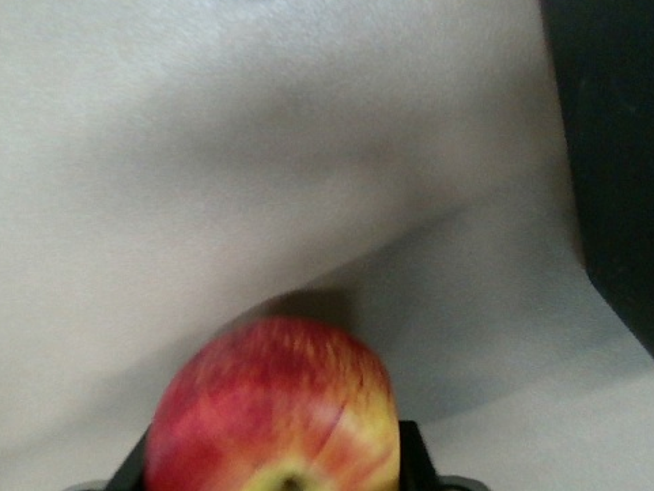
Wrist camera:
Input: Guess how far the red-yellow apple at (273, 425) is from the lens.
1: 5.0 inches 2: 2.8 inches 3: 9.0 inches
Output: 1: 5.0 inches
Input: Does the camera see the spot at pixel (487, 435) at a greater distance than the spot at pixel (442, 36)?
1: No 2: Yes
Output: 2: Yes
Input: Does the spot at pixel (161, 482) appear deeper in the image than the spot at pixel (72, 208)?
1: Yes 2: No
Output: 2: No
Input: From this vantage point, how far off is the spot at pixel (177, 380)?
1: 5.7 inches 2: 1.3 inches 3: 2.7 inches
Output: 1: 5.7 inches
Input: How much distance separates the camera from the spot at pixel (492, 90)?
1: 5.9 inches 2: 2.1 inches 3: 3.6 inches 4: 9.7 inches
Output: 1: 5.9 inches
